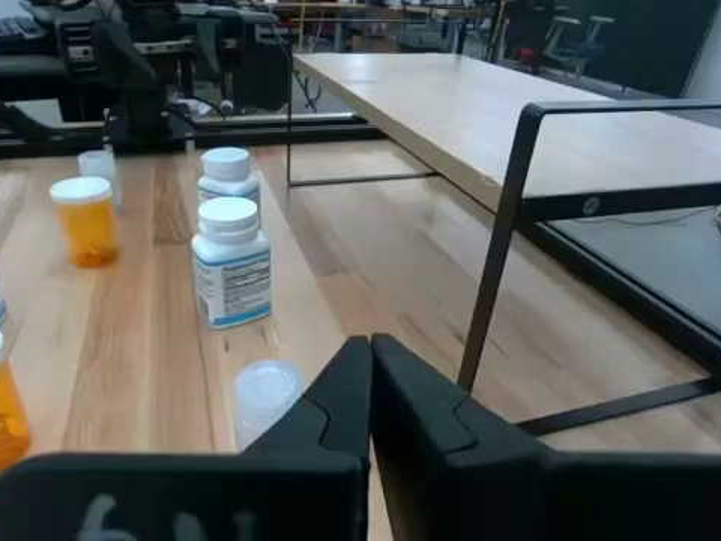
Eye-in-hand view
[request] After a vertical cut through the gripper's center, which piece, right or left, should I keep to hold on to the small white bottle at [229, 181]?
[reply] Left.
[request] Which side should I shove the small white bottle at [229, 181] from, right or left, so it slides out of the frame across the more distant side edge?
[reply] Left.
